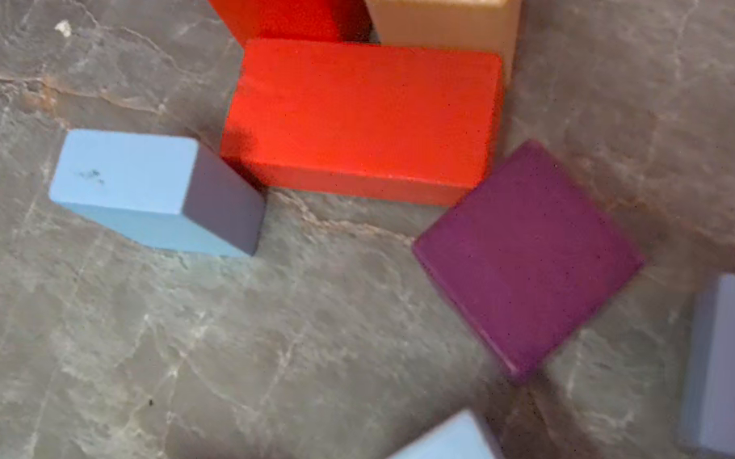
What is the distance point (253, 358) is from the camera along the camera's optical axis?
0.420ft

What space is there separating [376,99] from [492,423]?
0.069 meters

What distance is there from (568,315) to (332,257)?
0.061 meters

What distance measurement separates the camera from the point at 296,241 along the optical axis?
5.27 inches

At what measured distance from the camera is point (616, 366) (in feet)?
0.347

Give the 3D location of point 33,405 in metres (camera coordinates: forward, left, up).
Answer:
(0.139, 0.077, -0.039)

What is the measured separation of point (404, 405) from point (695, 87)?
0.095 metres

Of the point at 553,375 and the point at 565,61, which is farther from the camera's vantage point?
the point at 565,61

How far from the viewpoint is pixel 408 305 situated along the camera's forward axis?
4.79 inches

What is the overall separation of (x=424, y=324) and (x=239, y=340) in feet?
0.142

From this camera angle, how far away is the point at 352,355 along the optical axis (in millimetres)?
122

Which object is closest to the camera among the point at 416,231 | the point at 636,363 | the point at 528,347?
the point at 528,347

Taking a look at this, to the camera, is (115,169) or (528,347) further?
(115,169)

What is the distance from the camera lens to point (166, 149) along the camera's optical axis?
0.113m

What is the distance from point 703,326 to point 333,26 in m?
0.097

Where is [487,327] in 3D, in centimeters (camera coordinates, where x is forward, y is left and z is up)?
(8.7, -2.0, -1.5)

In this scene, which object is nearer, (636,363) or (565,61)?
(636,363)

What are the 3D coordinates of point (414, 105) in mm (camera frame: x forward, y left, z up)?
(119, -11, 24)

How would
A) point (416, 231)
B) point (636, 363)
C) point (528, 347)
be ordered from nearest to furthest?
point (528, 347), point (636, 363), point (416, 231)

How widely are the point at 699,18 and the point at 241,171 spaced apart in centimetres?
11.4

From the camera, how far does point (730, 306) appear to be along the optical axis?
0.090 metres

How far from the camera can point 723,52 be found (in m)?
0.120

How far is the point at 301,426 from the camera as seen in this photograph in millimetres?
120
